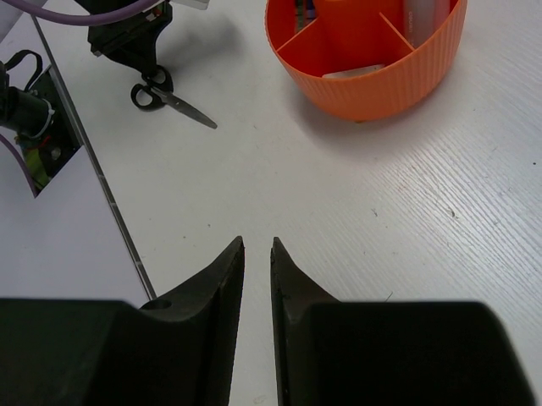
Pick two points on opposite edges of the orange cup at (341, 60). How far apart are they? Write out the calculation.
Physical size ≈ 13.1 cm
Endpoints: (280, 60), (452, 60)
Apparent size = 452 - 280 = 172 px
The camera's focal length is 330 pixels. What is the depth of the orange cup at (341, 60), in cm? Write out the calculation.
Distance = focal length × physical size / apparent size = 330 × 13.1 / 172 = 25.1 cm
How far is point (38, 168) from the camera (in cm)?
52.5
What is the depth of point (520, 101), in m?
0.261
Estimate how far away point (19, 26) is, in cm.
64.9
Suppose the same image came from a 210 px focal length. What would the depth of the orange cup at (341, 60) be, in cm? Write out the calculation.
Distance = focal length × physical size / apparent size = 210 × 13.1 / 172 = 16.0 cm
